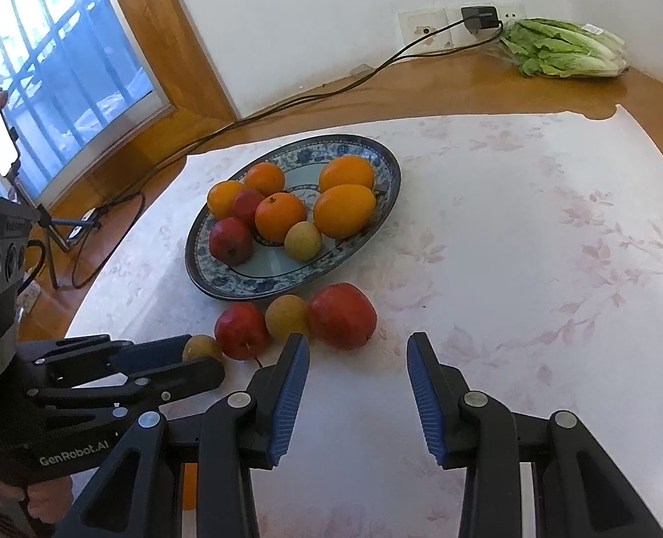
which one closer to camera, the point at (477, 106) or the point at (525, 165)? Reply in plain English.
The point at (525, 165) is nearer.
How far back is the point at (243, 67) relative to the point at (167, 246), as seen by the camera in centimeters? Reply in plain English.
The point at (243, 67) sits 15.6cm further back.
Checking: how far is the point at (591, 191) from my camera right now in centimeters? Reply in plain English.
15.1cm, roughly.
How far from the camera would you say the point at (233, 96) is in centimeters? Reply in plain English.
It's roughly 47.9cm from the lens.
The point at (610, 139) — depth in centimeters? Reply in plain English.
I'd say 17.2cm.
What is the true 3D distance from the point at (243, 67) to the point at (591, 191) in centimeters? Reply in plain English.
I'd say 53.6cm.
